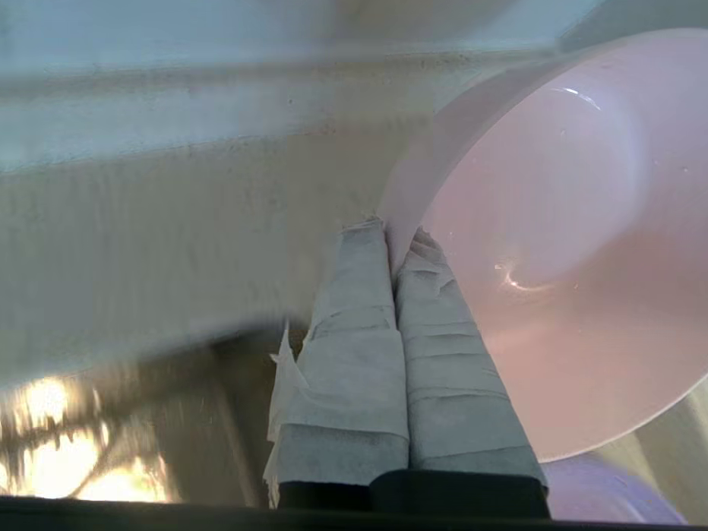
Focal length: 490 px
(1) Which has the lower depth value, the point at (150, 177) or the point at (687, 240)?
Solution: The point at (687, 240) is closer.
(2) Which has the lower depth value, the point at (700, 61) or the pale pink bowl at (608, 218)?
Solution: The point at (700, 61) is closer.
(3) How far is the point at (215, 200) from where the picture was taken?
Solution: I'd say 24.5 cm.
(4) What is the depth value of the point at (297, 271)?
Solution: I'd estimate 24.7 cm.
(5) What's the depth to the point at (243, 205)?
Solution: Its depth is about 24.9 cm.
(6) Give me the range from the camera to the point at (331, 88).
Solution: The camera is 24.3 cm from the point at (331, 88).
